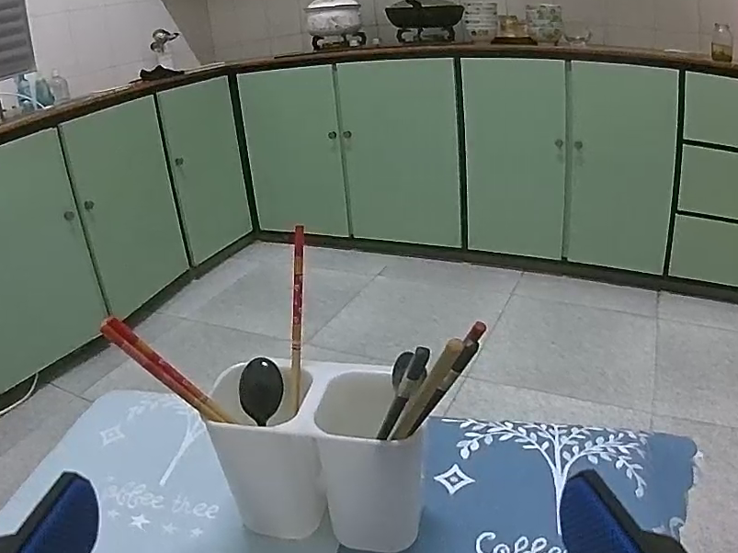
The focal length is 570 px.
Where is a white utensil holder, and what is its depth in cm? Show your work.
Pixel: (320, 457)
Edges: (216, 450), (422, 461)
Apparent span = sqrt((422 - 216)**2 + (461 - 450)**2) = 206 px
Real span ~ 13.8 cm
Depth = focal length * real span / apparent span = 570 * 13.8 / 206 = 38.2 cm
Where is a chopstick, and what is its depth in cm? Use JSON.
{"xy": [116, 329], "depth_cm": 31.5}
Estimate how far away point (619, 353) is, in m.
1.420
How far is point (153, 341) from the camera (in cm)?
177.8
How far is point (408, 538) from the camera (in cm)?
39.0
